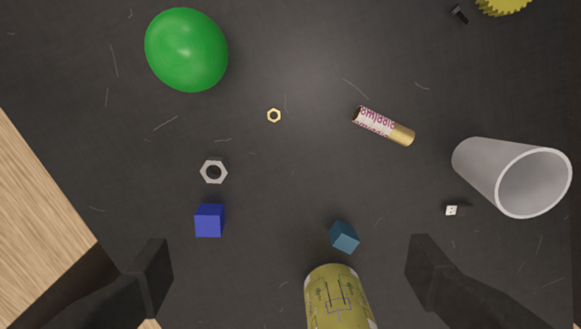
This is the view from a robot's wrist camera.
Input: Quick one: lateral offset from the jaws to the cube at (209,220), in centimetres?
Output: 8.2 cm to the left.
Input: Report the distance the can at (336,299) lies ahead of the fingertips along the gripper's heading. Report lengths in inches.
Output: 5.0 in.
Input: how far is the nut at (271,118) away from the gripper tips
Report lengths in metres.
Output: 0.190 m.
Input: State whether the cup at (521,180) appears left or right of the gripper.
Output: Right.
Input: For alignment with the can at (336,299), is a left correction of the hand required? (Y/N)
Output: N.
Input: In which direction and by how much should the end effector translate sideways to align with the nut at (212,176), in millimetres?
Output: 81 mm to the left.
